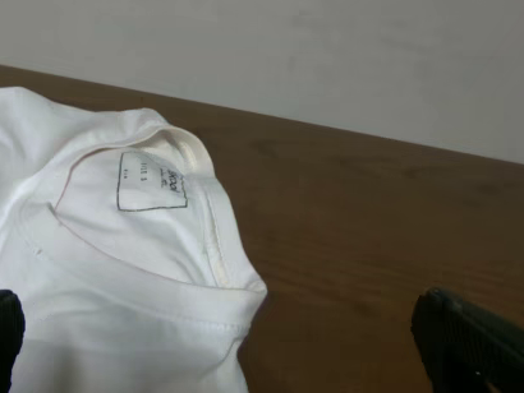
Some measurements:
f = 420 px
The axial distance from the jaws to the white T-shirt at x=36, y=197 is 133 mm.
The arm's lateral step to align the jaws with the white T-shirt is 104 mm to the left.
